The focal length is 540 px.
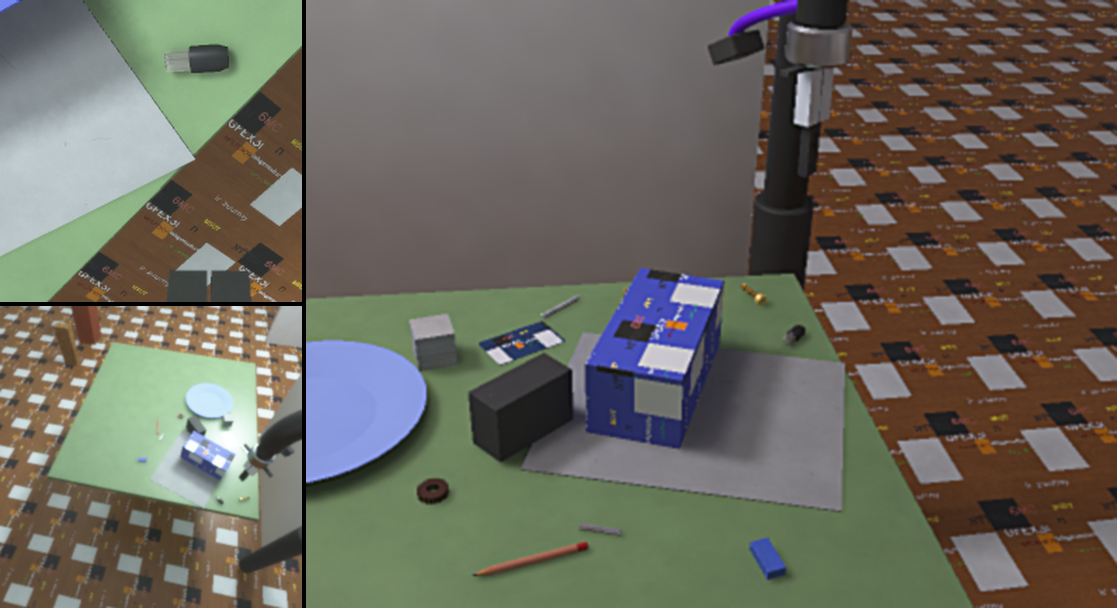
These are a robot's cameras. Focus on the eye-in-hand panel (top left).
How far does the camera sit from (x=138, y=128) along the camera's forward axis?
357 millimetres

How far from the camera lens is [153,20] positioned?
319mm

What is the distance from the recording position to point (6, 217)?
0.41 metres

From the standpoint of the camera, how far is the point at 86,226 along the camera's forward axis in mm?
409

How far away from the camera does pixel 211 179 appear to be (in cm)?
117.7

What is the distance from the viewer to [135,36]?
326mm

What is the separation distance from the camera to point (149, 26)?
12.65 inches

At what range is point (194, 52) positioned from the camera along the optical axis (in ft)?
1.03

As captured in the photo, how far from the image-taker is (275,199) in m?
1.18

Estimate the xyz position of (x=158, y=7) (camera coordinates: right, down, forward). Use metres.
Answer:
(0.004, -0.084, 0.315)
